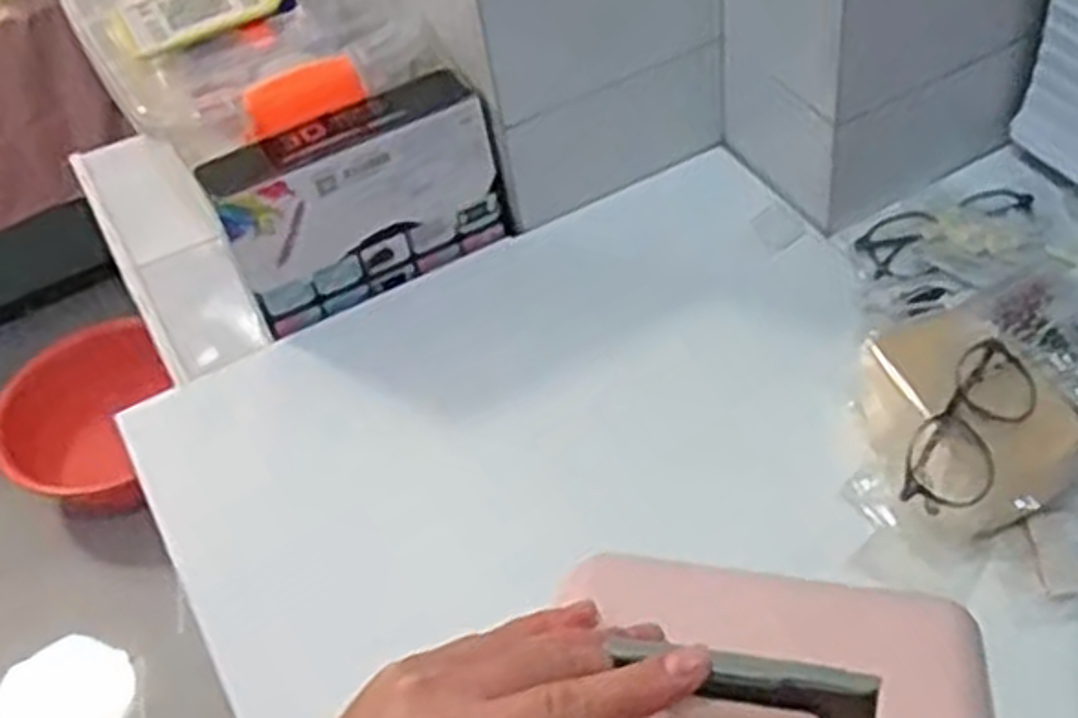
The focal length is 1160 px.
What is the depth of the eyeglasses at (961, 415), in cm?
69.5
